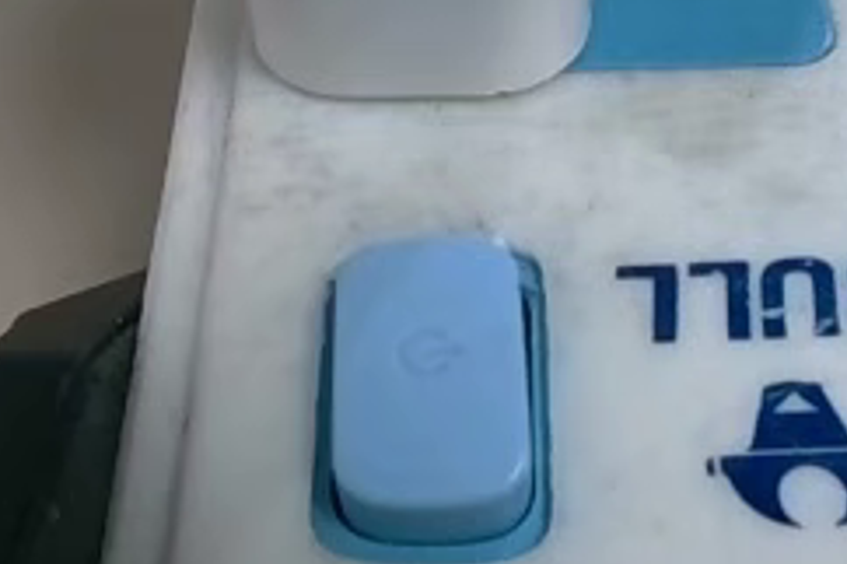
From the image, the width of the blue switch near 428,401 is estimated at one centimetre.
The estimated depth of the blue switch near 428,401 from the camera is seven centimetres.
